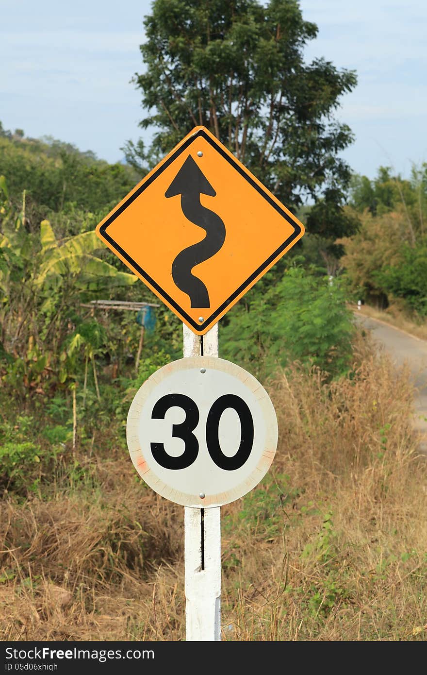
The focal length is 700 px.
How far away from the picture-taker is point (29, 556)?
5.66 meters

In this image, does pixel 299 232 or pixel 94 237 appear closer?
pixel 299 232

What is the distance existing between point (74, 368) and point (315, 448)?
167 inches

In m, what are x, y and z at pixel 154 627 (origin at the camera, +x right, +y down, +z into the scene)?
(-0.38, 1.84, 4.45)

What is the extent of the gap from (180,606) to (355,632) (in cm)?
124

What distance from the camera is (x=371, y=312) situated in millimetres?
41906

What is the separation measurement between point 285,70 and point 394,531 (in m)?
18.8

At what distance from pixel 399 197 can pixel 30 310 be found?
5009 cm

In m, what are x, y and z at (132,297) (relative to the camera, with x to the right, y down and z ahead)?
(-1.91, -0.94, 16.41)

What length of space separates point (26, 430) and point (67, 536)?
282cm

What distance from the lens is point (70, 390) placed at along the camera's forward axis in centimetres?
1054

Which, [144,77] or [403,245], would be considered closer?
[144,77]

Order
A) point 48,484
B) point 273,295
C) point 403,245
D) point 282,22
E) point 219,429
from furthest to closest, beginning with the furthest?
point 403,245
point 282,22
point 273,295
point 48,484
point 219,429

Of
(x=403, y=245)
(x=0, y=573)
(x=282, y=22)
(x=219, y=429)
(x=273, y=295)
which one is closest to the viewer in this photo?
(x=219, y=429)

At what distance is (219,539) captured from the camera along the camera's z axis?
304cm

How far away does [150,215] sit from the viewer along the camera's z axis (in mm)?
3092

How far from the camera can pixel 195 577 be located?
302 centimetres

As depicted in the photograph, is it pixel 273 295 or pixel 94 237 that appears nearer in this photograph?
pixel 94 237

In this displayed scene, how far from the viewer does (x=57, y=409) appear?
9.26m

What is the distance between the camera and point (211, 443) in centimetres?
297

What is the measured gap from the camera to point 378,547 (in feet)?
17.2

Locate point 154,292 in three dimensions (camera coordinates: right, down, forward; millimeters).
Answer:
(-264, -201, 3125)
